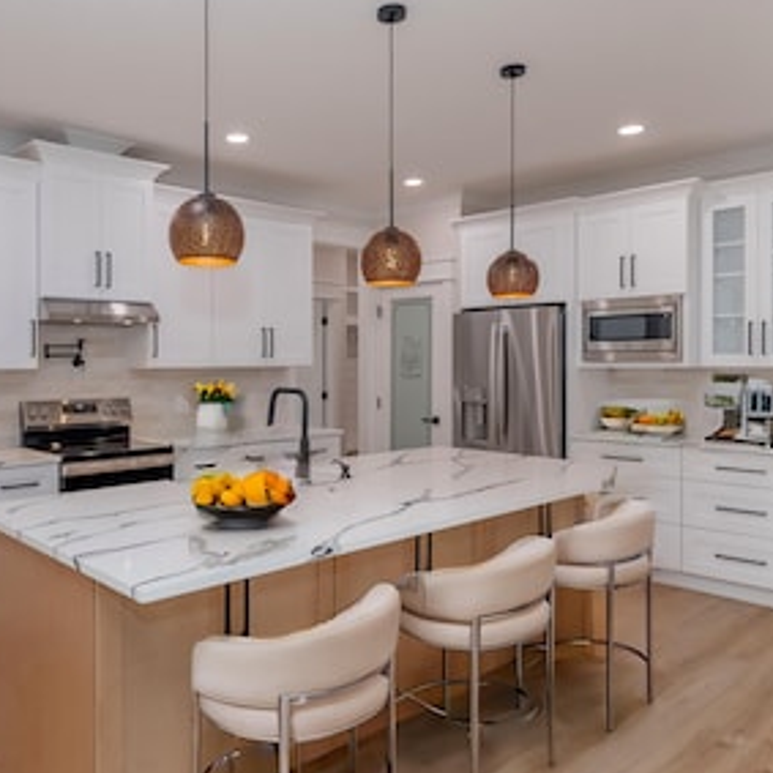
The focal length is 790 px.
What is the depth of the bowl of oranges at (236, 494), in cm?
235.9
